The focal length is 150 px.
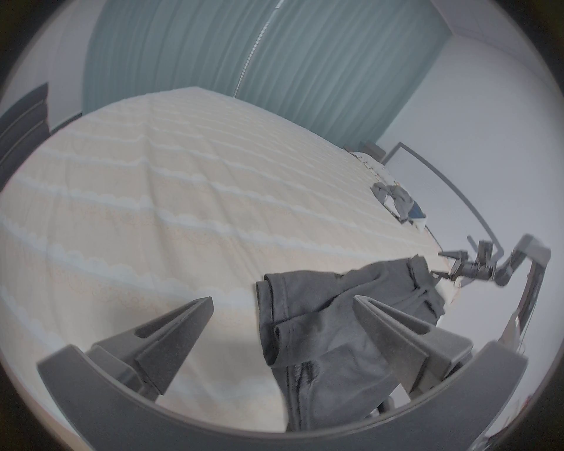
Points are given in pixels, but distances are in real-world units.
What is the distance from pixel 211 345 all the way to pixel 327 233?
0.228 meters

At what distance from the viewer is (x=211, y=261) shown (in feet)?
0.449

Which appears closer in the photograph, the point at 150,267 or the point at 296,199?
the point at 150,267

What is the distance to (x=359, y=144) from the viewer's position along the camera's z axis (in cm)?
169.4

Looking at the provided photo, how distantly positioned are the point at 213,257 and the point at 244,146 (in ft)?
0.964

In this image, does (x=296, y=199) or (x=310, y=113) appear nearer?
(x=296, y=199)

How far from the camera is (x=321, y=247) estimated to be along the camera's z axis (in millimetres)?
228

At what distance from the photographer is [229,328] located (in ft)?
0.350

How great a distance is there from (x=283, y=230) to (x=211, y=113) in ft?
1.635

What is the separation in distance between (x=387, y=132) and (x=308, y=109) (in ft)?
3.644

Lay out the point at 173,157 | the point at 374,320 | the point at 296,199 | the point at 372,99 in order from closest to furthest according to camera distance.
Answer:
the point at 374,320, the point at 173,157, the point at 296,199, the point at 372,99

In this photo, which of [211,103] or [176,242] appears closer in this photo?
[176,242]

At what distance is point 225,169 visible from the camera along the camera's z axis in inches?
9.42

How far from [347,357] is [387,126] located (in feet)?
7.654

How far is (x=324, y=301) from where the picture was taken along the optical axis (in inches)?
5.92

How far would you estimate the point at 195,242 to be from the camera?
0.461ft

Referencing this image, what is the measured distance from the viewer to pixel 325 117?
1.359m

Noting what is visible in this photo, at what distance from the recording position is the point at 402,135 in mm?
1320

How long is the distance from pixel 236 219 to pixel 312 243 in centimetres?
11.5

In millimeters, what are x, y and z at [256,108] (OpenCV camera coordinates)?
(-157, -753, 826)

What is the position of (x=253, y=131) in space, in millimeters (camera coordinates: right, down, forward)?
(-90, -304, 438)

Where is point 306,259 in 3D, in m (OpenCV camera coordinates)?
(0.033, 0.045, 0.197)

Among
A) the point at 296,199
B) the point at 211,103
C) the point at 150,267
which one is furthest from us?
the point at 211,103
